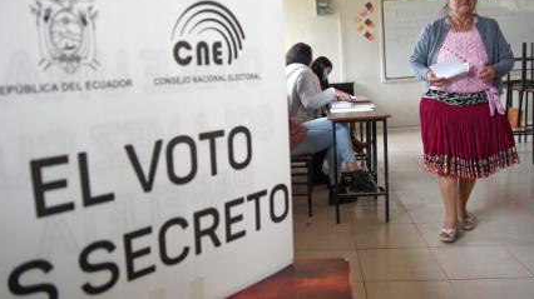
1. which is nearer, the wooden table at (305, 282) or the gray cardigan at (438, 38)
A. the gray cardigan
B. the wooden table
B
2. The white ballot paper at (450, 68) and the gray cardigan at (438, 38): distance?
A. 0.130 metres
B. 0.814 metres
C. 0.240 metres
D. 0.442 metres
C
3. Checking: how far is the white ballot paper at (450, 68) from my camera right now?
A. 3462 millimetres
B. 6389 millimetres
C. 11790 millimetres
A
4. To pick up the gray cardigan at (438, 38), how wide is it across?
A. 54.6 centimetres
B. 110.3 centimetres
A
